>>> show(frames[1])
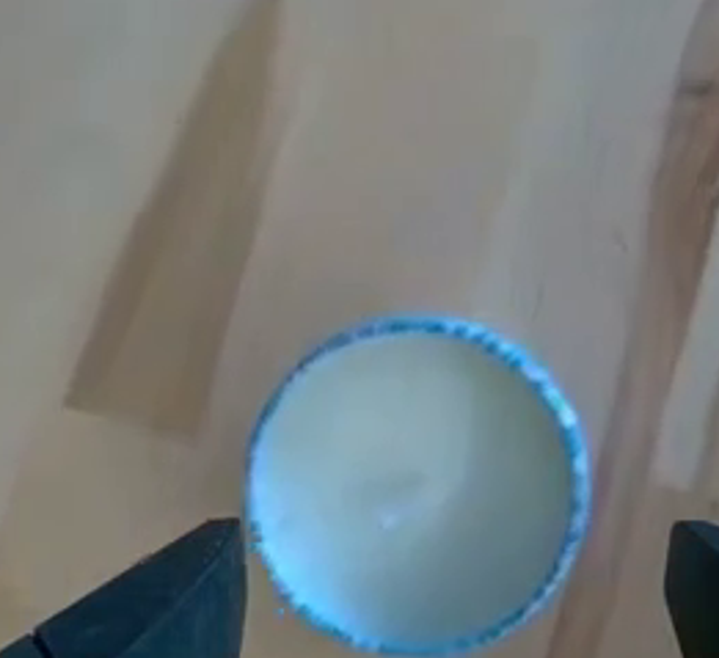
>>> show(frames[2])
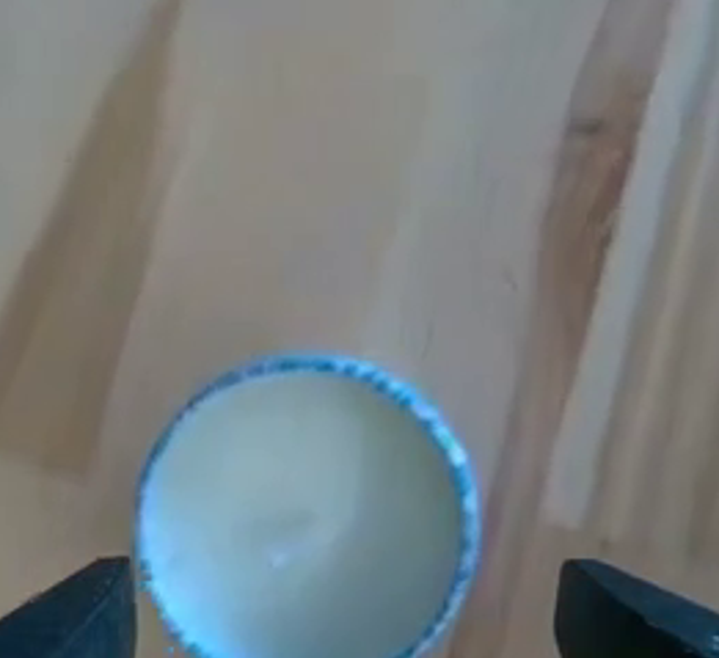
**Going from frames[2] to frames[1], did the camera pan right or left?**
Left.

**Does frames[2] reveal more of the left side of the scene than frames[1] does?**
No.

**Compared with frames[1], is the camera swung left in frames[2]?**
No.

